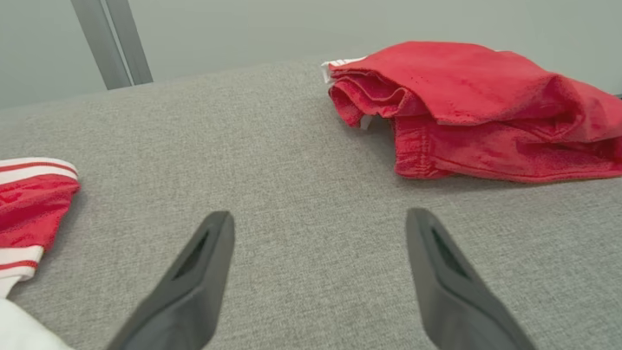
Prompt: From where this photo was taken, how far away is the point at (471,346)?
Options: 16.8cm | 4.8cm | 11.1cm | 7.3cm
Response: 7.3cm

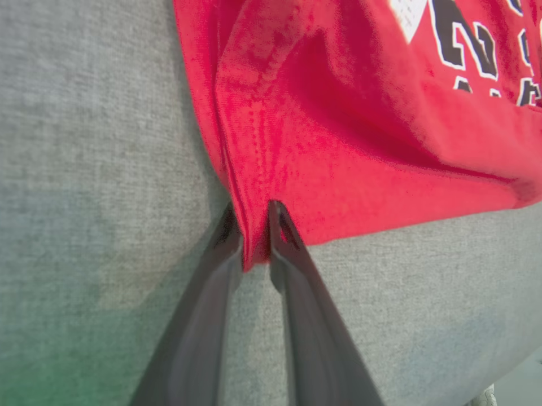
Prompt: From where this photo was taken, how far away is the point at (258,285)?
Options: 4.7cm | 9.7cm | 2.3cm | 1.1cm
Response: 9.7cm

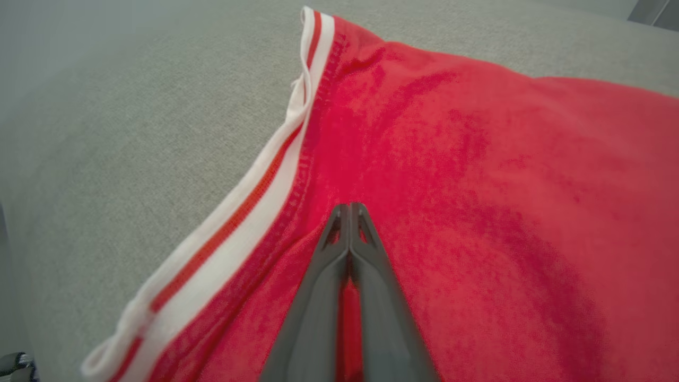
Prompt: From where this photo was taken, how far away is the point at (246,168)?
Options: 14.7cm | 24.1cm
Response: 14.7cm

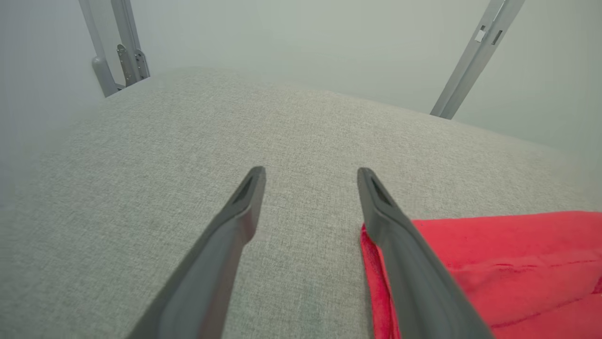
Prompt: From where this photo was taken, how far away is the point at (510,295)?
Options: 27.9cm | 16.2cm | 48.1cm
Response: 16.2cm

